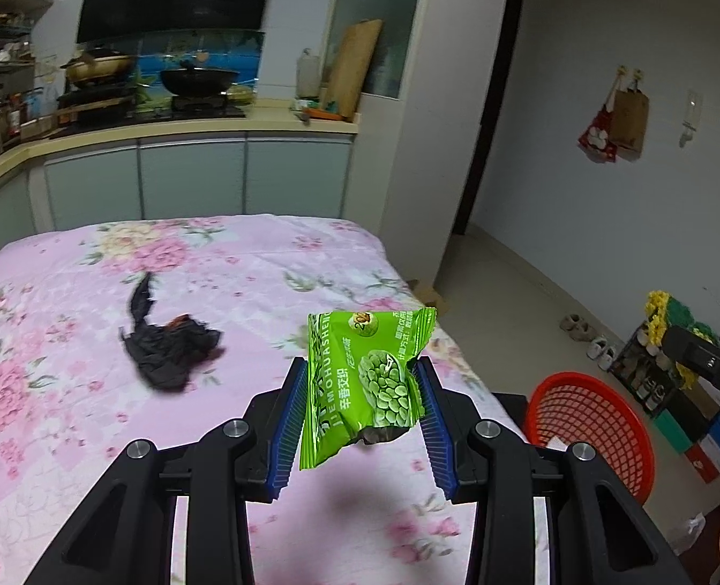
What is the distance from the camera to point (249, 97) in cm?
126.0

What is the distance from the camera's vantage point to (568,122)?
4.999ft

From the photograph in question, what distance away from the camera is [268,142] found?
96.8 cm

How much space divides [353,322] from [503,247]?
2.362 metres

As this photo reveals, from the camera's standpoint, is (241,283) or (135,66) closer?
(241,283)

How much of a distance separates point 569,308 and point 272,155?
6.101 ft

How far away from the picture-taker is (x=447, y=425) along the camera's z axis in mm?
80

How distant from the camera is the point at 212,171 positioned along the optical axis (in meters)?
0.941

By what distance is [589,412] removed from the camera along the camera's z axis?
35.1 centimetres

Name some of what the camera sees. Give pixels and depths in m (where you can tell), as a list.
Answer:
- crumpled black wrapper (169, 346): 0.215 m
- floral table (64, 467)
- stove (153, 117)
- green snack packet (367, 384): 0.100 m
- red basket (592, 424): 0.347 m

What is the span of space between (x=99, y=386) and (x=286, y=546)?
199 mm

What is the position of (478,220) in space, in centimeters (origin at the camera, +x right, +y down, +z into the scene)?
(91.4, -55.4, 240.2)

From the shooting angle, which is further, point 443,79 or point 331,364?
point 443,79

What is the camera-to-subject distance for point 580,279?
67.15 inches

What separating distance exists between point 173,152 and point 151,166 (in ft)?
0.275

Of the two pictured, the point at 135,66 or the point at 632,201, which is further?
the point at 632,201

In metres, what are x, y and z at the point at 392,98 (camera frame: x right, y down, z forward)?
(0.100, -0.580, 0.864)

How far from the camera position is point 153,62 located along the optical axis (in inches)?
38.22
